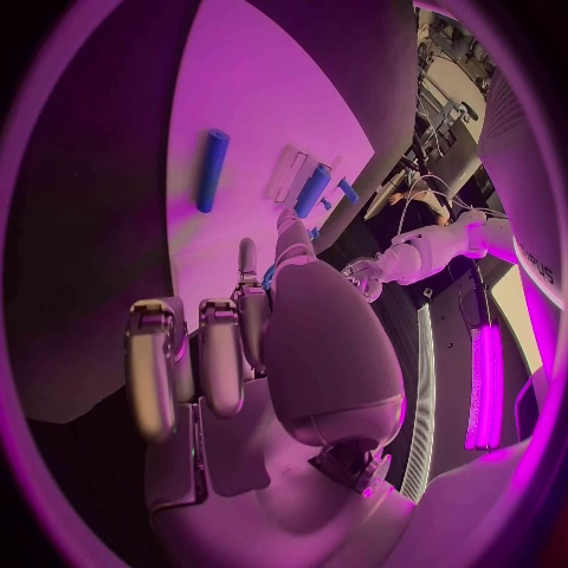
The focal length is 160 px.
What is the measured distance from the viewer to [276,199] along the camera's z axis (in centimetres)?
17.1

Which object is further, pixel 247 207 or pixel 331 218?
pixel 331 218

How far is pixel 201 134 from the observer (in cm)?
7.9

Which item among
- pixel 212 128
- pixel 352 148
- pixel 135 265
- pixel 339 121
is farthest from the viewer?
pixel 352 148

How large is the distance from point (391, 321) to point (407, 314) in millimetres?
823

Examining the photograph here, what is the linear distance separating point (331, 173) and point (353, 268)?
0.883ft

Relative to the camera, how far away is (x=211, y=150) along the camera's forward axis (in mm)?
81

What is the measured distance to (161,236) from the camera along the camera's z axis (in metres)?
0.112

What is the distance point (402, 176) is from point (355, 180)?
4.796 feet

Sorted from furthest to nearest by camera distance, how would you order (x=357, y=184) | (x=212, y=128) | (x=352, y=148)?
(x=357, y=184), (x=352, y=148), (x=212, y=128)

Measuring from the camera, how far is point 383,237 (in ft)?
6.824

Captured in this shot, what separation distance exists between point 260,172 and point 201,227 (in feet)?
0.235

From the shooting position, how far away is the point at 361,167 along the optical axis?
0.944 ft

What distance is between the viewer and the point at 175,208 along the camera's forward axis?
0.344 feet

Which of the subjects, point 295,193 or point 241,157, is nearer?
point 241,157

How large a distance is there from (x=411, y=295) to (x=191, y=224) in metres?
3.349

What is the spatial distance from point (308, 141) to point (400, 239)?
347mm

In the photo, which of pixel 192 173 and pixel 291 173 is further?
pixel 291 173

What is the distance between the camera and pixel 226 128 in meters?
0.087

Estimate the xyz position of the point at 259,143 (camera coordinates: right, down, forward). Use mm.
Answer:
(-16, -94, 114)

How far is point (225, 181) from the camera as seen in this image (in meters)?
0.122

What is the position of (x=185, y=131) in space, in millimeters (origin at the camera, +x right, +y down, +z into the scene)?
(-57, -74, 71)

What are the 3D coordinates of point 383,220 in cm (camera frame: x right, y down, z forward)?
(156.8, -75.6, 202.6)
